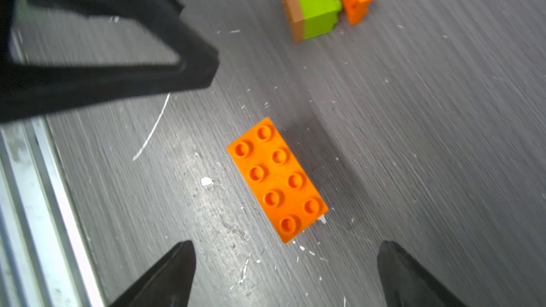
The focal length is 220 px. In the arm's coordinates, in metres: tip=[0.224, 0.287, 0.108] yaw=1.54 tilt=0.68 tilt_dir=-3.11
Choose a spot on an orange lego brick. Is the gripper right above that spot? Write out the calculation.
Orange lego brick: at (292, 203)
Spot straight below the gripper: (297, 236)
Offset right in the picture ~ -0.003 m
Offset up in the picture ~ 0.017 m
Picture right, in the arm's axes = (cos(yaw), sin(yaw)) = (cos(1.54), sin(1.54)) = (0.031, 1.000)
Picture up, in the arm's axes = (-sin(yaw), cos(yaw)) = (-1.000, 0.031)
Move = offset right * picture right + offset up * picture up = -0.003 * (0.031, 1.000) + 0.017 * (-1.000, 0.031) = (-0.017, -0.002) m
Goal = tip + move = (0.224, 0.287) + (-0.017, -0.002) = (0.207, 0.285) m
Length of the move = sqrt((-0.017)**2 + (-0.002)**2) = 0.017 m
Lined up (within 0.02 m)? 0.017 < 0.02, so yes
